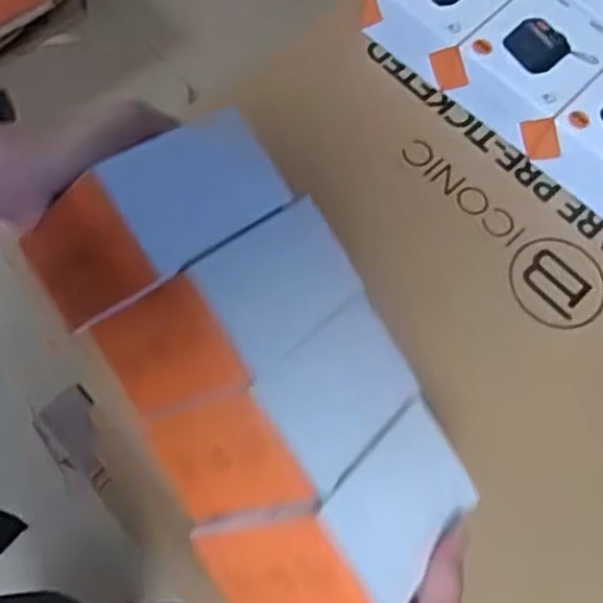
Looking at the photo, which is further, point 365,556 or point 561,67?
point 561,67

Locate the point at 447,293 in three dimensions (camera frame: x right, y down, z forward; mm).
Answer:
(122, -8, 630)

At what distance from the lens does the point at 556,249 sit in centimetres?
60.5

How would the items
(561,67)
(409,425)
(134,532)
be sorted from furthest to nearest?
(134,532)
(561,67)
(409,425)

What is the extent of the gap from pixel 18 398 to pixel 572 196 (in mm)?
998

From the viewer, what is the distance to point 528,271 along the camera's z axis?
1.974ft

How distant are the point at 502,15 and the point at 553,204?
16.4 centimetres

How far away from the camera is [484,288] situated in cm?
61.5

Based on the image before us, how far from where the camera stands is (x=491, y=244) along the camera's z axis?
0.611m

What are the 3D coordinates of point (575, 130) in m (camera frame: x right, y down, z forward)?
(0.215, -0.135, 0.578)

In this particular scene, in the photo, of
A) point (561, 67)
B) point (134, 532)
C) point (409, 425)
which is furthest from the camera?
point (134, 532)

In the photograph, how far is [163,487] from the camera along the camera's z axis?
1268 mm

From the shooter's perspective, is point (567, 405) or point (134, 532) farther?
point (134, 532)

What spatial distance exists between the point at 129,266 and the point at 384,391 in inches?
5.80

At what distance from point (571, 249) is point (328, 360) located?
0.306 m

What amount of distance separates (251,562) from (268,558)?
0.053ft

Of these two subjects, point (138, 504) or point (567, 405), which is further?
point (138, 504)

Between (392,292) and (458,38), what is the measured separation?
0.220m

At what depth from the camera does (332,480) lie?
1.180 ft

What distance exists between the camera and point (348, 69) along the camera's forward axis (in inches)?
26.87

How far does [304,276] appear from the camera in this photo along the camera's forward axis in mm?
395

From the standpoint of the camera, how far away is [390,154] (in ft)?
2.093

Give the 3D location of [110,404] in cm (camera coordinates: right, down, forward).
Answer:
(-31.8, 16.7, 127.1)
